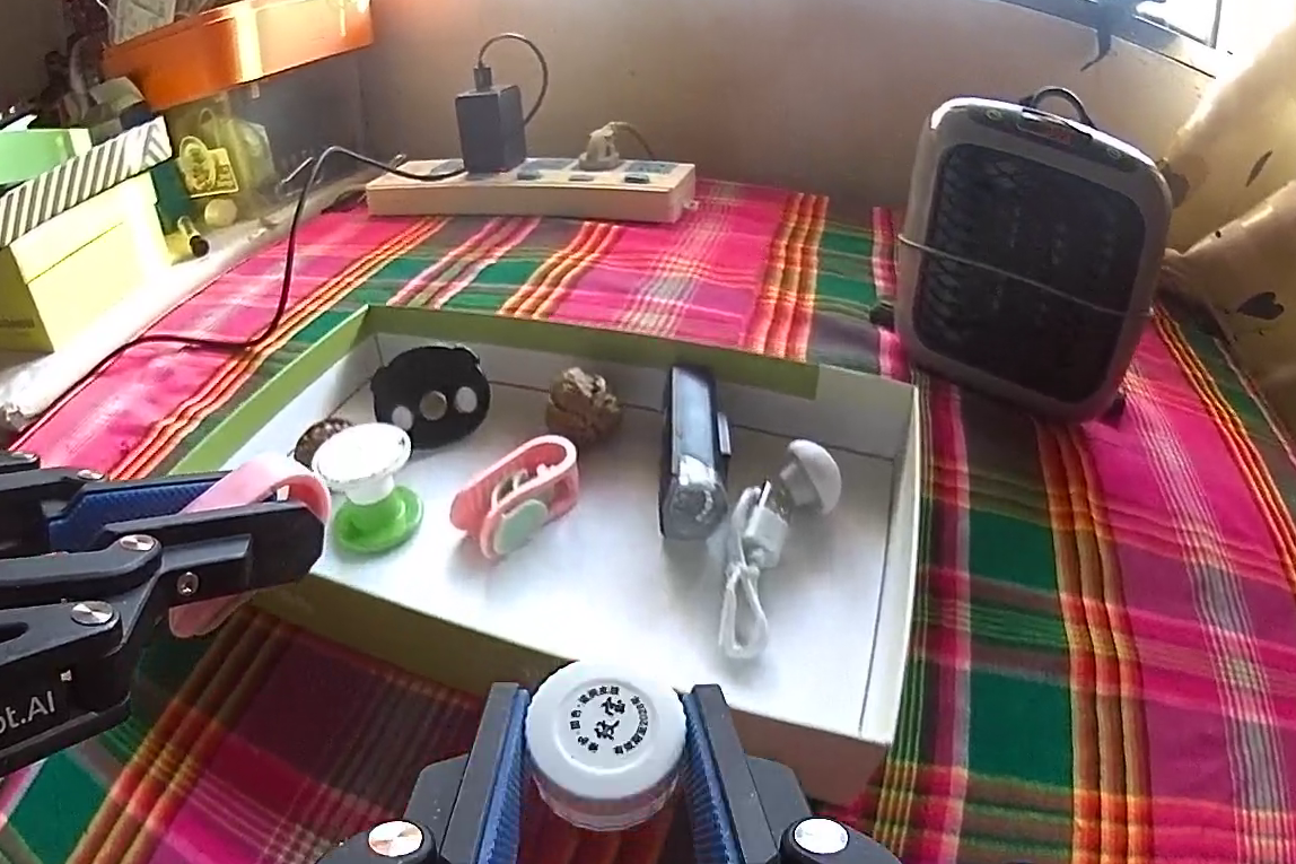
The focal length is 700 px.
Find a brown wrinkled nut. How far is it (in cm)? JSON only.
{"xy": [580, 402], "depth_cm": 25.0}
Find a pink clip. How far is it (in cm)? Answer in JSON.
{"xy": [511, 499], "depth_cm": 22.4}
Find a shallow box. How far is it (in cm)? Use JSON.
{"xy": [600, 585], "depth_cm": 21.9}
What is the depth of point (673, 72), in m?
0.513
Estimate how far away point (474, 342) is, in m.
0.292
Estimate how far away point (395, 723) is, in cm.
18.9
